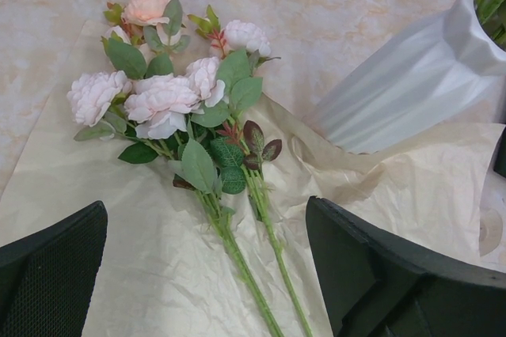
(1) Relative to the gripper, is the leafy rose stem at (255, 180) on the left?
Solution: No.
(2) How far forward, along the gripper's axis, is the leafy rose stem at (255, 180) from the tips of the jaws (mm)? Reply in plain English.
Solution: The along-axis distance from the fingertips to the leafy rose stem at (255, 180) works out to 152 millimeters.
